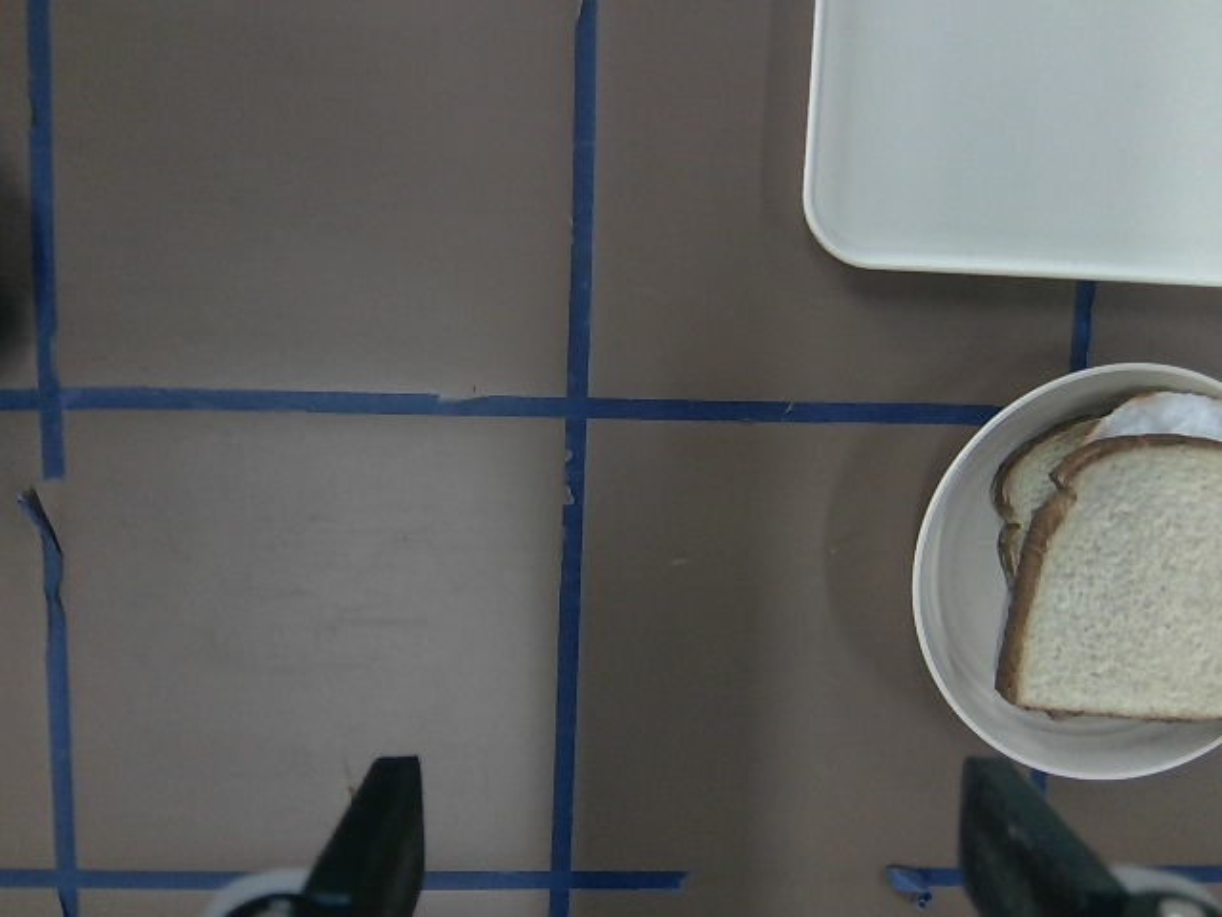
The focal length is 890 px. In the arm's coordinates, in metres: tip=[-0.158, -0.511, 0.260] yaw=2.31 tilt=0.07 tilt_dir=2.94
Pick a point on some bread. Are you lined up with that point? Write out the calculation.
Bread: pixel (1114, 629)
Where the gripper would land: (615, 543)
Error right in the image ≈ 0.229 m
Error up in the image ≈ -0.042 m
Image right, in the arm's axes = (cos(yaw), sin(yaw)) = (cos(2.31), sin(2.31)) = (-0.674, 0.739)
Image up, in the arm's axes = (-sin(yaw), cos(yaw)) = (-0.739, -0.674)
Move = error right * image right + error up * image up = 0.229 * (-0.674, 0.739) + (-0.042) * (-0.739, -0.674) = (-0.123, 0.198) m
Target = tip + move = (-0.158, -0.511) + (-0.123, 0.198) = (-0.281, -0.313) m
Distance to move = sqrt((-0.123)^2 + 0.198^2) = 0.233 m
Lined up (within 0.02 m)? 0.233 >= 0.02, so no
